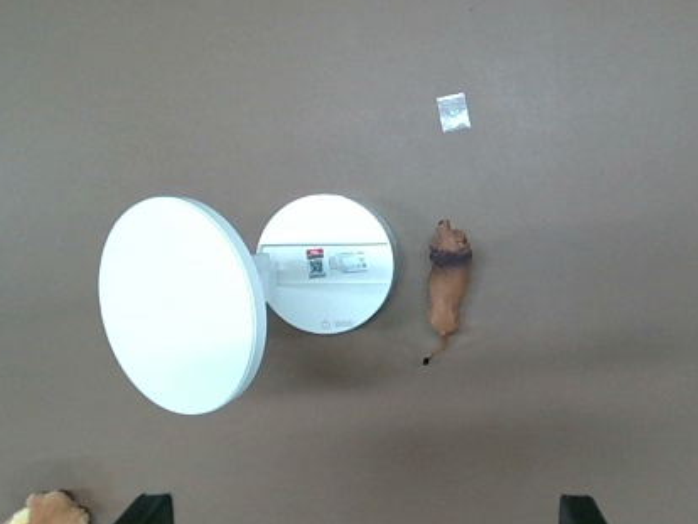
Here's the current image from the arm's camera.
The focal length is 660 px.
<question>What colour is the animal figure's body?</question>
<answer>The animal figure's body is orange-brown.</answer>
<question>Taking depth into account, what's the distance between the lion statue at pixel column 447, row 288 and point column 366, row 331?</question>
<answer>10.2 centimetres</answer>
<question>Could you check which is nearer to the camera, point column 206, row 128 or the lion statue at pixel column 447, row 288?</question>
<answer>the lion statue at pixel column 447, row 288</answer>
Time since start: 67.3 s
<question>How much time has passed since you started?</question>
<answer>67.3 seconds.</answer>
<question>Work out how far point column 501, row 371 is from the camera's viewpoint.</question>
<answer>56.0 centimetres</answer>
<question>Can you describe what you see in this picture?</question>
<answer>I see a white device with two round parts joined by a hinge, a small toy animal with a dark mane and a thin tail, a little shiny silver packet, and part of a fluffy tan object at the bottom left corner.</answer>
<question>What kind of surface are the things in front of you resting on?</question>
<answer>A plain, grey-brown flat surface.</answer>
